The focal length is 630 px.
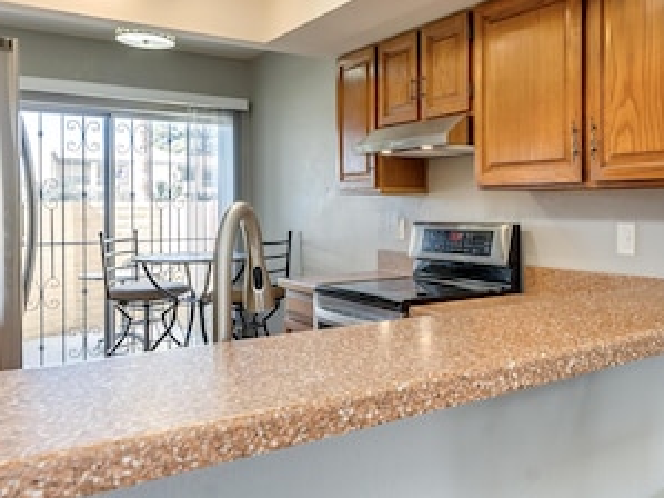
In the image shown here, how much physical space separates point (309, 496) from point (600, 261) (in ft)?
5.81

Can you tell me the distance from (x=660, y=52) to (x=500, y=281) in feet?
4.09

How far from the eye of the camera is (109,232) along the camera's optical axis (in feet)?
16.6

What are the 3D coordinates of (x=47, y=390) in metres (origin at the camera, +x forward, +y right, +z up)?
(0.82, -0.31, -0.16)

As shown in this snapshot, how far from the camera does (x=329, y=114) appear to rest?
165 inches

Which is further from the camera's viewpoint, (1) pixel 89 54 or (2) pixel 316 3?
(1) pixel 89 54

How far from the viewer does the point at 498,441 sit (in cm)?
112

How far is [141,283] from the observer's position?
15.5 ft

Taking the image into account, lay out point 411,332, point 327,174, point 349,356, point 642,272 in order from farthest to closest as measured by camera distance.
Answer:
point 327,174, point 642,272, point 411,332, point 349,356

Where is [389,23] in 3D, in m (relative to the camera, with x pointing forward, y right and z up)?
(2.87, 0.27, 1.05)

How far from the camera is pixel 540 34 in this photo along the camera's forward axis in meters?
2.22

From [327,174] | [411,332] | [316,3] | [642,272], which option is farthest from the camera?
[327,174]

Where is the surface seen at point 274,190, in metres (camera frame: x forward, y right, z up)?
(5.07, -0.41, 0.47)

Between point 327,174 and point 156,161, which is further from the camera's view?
point 156,161

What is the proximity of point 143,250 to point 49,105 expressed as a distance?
3.87ft

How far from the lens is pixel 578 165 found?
2.09 m

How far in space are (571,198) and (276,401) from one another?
6.78ft

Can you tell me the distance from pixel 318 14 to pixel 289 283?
4.88 feet

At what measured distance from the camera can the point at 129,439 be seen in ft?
2.05

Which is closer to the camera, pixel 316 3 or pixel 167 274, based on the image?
pixel 316 3

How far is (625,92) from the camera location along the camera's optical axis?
1.90 metres

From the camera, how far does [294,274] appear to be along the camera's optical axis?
4790 mm

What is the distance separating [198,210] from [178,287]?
1.02m
